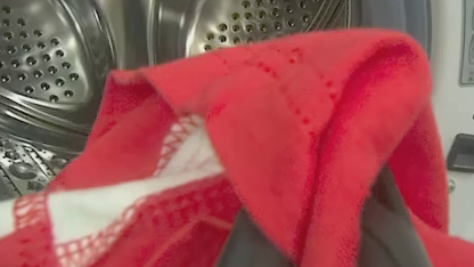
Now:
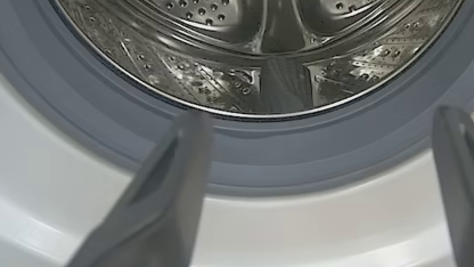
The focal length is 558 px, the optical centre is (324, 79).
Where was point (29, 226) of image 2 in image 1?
out of view
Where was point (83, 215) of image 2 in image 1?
out of view
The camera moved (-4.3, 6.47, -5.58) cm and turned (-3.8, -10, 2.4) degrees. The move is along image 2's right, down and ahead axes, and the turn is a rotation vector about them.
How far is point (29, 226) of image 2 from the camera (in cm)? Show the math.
In image 1: out of view, so can't triangulate
Estimated depth ≈ 37.3 cm
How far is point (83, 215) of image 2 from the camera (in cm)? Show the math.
In image 1: out of view, so can't triangulate
Estimated depth ≈ 38.3 cm
